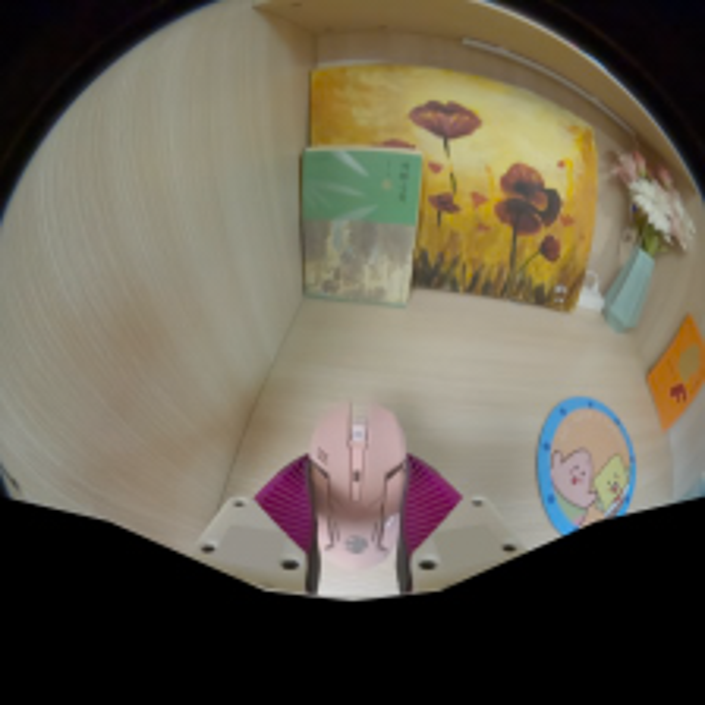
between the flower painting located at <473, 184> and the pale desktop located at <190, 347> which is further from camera It's the flower painting.
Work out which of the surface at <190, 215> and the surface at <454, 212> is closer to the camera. The surface at <190, 215> is nearer.
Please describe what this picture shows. A gripper holds a pink computer mouse above a pale wooden surface, with a painting of flowers, a green-topped book, a vase of flowers and a round blue-bordered item nearby.
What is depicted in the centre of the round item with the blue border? Two cartoon characters, one pink and one yellow
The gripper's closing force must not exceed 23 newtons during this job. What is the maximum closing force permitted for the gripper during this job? 23 newtons
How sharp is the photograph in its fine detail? Somewhat soft and blurry
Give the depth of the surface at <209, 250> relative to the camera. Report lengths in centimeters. I'd say 19.1 centimetres.
